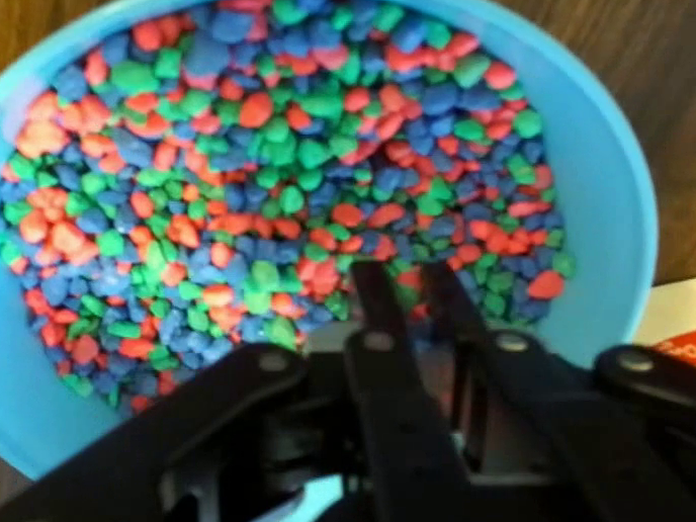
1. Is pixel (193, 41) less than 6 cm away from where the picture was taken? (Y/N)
N
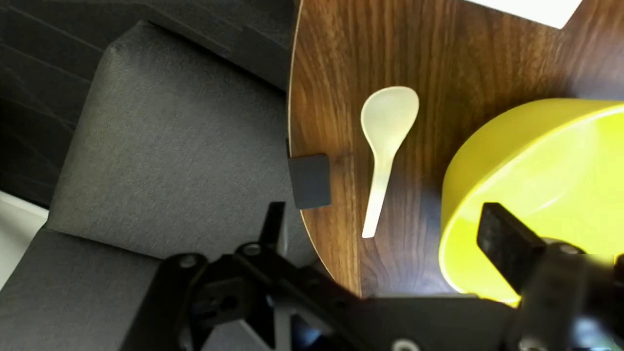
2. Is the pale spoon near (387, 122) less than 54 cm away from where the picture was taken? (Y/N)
Y
